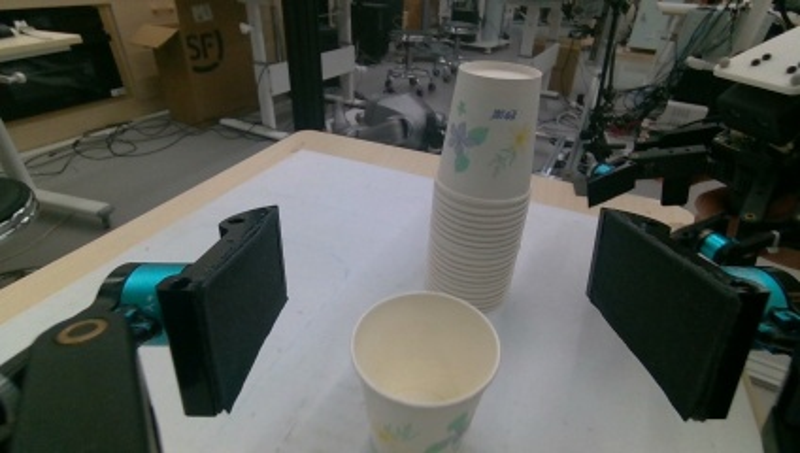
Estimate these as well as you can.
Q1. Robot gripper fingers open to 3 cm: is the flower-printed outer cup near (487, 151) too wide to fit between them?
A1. yep

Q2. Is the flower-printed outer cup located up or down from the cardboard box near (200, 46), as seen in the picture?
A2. down

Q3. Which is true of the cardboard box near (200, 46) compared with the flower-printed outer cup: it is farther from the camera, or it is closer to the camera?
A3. farther

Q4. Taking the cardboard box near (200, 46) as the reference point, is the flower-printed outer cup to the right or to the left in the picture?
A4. right

